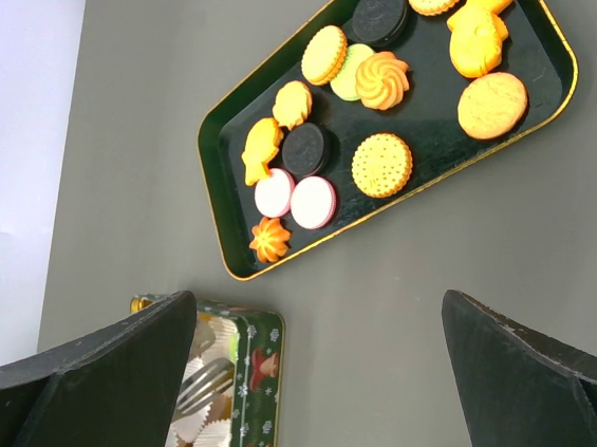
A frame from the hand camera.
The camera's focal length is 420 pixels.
Suppose a calibration error shifted a marker from the dark round cookie at (381, 12) to the orange cookie at (493, 101). In which direction is the shift, right or left?
Right
Keeping the orange cookie at (493, 101) visible while masking the dark round cookie at (381, 12), from which side of the image should a card slide in: left or right?
Left
Relative to the black tray at (538, 55), is steering to the left a move toward or away from it?
Away from
